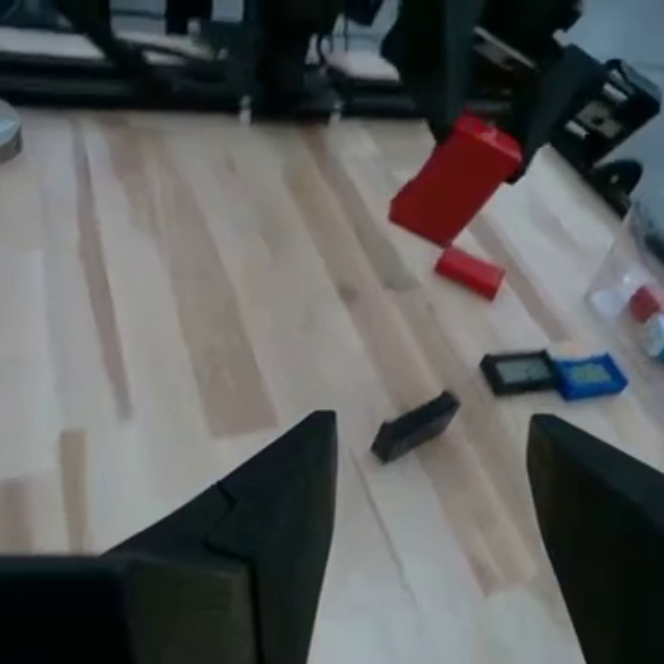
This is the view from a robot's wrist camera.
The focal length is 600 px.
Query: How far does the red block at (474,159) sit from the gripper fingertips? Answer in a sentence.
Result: That's about 188 millimetres.
